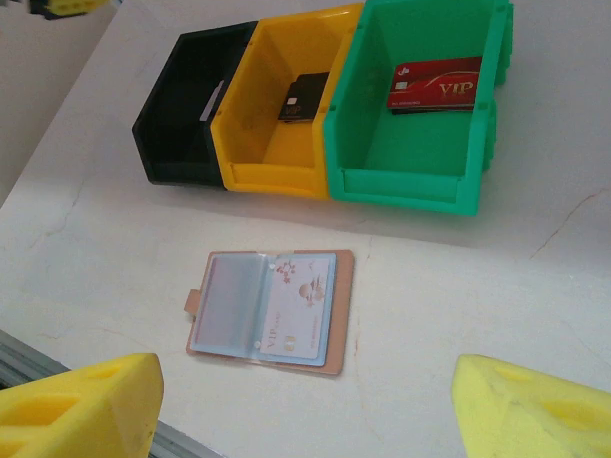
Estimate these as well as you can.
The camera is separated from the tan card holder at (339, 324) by 32 centimeters.
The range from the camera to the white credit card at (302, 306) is 34 centimeters.
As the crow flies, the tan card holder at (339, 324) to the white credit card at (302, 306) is 4 centimeters.
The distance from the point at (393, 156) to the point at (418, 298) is 14 centimeters.
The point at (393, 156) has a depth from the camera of 37 centimeters.
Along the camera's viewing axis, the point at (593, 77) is 32 centimeters out.
